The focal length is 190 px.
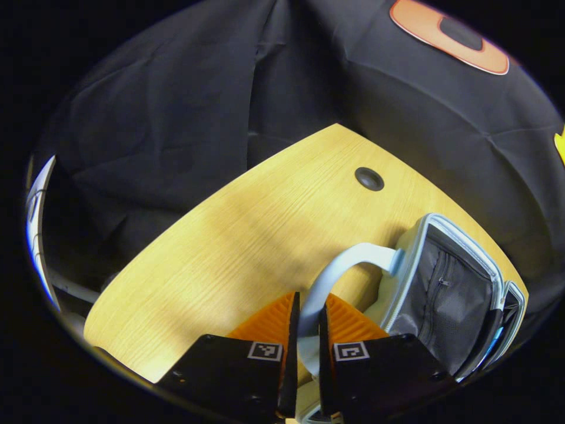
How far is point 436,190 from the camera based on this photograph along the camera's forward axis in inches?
11.53

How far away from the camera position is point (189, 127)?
0.359 metres

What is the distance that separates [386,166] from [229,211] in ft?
0.924

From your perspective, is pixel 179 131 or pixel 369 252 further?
pixel 179 131

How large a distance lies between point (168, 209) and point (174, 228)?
531 millimetres

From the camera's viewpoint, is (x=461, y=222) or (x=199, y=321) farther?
(x=461, y=222)

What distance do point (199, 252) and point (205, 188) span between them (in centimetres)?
43.9

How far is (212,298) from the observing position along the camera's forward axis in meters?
0.143

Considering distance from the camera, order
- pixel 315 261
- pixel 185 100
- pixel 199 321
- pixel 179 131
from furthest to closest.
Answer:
pixel 179 131 → pixel 185 100 → pixel 315 261 → pixel 199 321

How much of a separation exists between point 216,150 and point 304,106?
0.250m

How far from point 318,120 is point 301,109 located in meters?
0.052

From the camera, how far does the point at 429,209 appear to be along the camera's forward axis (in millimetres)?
257

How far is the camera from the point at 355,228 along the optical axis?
0.210 metres

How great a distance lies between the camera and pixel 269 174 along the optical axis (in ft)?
0.762

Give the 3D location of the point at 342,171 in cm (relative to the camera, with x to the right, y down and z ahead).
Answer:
(8.8, -6.9, 26.0)

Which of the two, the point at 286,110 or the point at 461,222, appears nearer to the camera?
the point at 461,222

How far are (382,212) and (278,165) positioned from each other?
16.2 centimetres

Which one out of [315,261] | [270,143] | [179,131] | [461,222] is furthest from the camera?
[270,143]

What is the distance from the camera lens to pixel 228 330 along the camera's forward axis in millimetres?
129

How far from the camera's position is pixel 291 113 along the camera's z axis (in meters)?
0.400

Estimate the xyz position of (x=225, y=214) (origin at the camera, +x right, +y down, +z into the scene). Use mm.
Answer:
(-61, 2, 191)

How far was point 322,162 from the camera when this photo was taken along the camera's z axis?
0.263m

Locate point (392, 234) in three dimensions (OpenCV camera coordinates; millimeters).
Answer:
(146, 35, 216)
